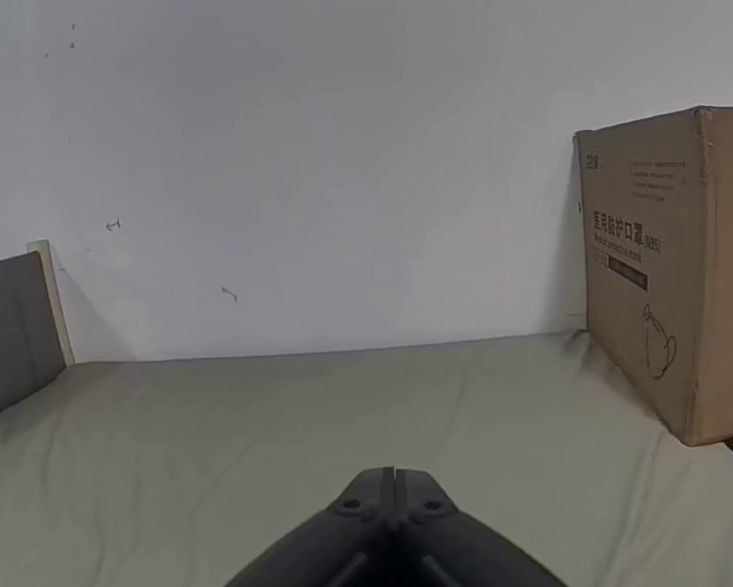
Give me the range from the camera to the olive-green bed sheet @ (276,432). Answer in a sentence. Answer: The picture puts the olive-green bed sheet @ (276,432) at a depth of 889 mm.
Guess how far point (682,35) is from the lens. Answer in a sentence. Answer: Point (682,35) is at a depth of 1021 mm.
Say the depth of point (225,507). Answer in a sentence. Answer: The scene depth at point (225,507) is 668 mm.
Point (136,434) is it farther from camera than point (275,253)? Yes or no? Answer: no
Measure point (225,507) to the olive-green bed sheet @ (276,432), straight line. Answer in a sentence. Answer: The Euclidean distance from point (225,507) to the olive-green bed sheet @ (276,432) measures 231 mm.
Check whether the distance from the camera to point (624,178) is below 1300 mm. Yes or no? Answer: yes
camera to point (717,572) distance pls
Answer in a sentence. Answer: From the viewpoint of this photo, point (717,572) is 399 mm away.
